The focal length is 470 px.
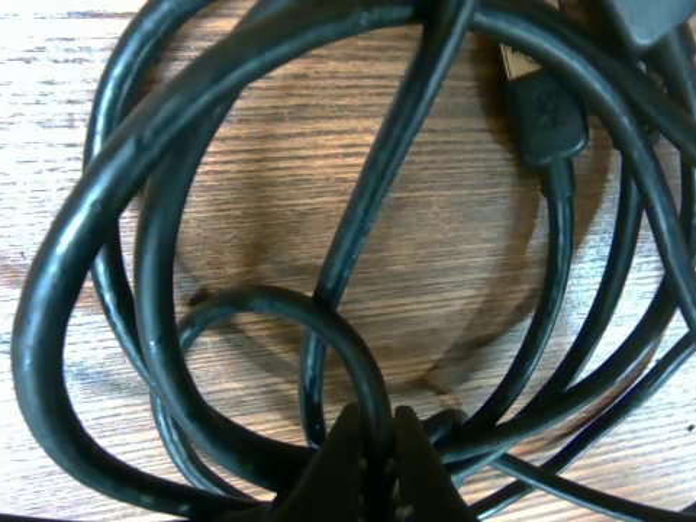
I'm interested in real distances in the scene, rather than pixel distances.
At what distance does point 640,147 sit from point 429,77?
0.155 feet

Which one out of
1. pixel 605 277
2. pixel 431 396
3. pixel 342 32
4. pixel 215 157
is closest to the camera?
pixel 342 32

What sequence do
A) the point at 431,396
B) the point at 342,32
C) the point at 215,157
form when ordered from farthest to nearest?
the point at 431,396 > the point at 215,157 > the point at 342,32

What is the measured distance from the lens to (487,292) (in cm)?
12.3

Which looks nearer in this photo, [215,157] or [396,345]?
[215,157]

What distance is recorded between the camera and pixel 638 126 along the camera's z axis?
90mm

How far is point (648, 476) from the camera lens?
0.607ft

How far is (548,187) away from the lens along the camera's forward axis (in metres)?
0.102

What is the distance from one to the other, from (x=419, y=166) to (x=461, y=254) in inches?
1.04

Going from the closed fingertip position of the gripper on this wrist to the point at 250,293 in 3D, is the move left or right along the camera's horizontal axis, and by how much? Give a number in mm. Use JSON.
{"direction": "left", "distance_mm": 27}

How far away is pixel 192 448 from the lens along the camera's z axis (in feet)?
0.396

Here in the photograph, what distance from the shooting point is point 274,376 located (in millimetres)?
123

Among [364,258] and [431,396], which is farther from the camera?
[431,396]

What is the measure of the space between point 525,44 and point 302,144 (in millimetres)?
46

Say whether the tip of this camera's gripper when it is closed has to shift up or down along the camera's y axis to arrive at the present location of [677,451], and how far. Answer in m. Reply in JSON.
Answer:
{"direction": "down", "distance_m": 0.044}

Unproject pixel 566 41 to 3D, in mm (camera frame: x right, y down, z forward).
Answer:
(38, -39, 80)

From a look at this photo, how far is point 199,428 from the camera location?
0.298 feet

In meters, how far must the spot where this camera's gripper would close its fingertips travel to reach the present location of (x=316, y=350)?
0.024

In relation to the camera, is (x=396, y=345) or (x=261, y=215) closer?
(x=261, y=215)

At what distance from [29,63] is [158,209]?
35mm

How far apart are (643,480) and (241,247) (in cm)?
19.2

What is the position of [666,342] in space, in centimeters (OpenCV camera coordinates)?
(10.3, 2.7, 14.4)

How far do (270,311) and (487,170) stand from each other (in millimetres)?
58

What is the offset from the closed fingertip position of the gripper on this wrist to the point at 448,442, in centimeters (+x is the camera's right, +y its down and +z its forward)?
(2.1, 1.4, 2.7)

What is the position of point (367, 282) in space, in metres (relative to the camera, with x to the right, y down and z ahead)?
(0.005, 0.005, 0.115)

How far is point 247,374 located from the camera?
122mm

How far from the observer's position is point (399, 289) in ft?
0.387
